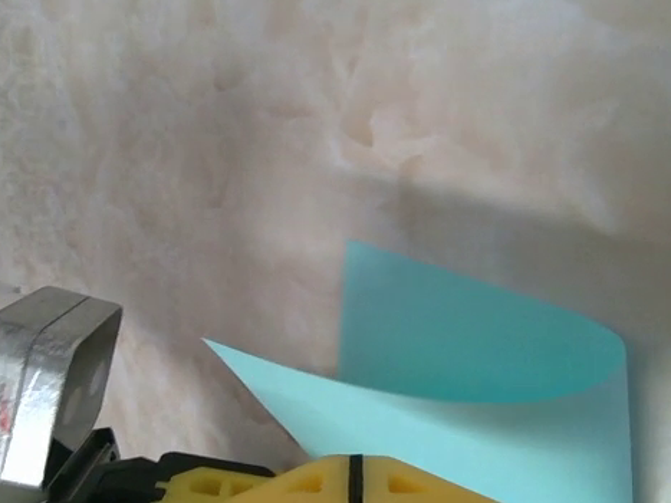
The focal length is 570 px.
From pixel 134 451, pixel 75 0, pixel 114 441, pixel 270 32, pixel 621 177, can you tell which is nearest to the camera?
pixel 621 177

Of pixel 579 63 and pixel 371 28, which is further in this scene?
pixel 371 28

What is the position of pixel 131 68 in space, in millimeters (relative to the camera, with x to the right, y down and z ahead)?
(-96, -86, 271)

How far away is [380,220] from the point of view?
0.158 m

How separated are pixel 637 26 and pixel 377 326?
0.098 metres

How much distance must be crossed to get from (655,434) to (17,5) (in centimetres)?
46.0

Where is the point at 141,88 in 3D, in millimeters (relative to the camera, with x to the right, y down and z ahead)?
(-89, -75, 266)

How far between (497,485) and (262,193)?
0.395ft

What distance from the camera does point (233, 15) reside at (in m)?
0.200

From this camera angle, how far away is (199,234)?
240 mm

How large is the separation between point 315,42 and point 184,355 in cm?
16.0

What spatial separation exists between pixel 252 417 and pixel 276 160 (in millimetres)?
104

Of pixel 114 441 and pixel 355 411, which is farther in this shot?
pixel 114 441

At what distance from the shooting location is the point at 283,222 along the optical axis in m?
0.192

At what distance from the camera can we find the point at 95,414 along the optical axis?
17.4 cm

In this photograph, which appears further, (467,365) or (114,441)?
(114,441)

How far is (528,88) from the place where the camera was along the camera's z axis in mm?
119

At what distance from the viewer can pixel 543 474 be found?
125mm

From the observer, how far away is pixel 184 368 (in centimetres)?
26.7

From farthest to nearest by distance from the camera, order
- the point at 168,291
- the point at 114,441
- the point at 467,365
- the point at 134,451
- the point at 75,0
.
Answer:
the point at 134,451, the point at 75,0, the point at 168,291, the point at 114,441, the point at 467,365

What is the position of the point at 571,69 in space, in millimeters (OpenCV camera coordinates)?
(47, -36, 112)

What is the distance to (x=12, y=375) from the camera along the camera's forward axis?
0.135 meters

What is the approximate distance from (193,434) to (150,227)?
0.102 meters
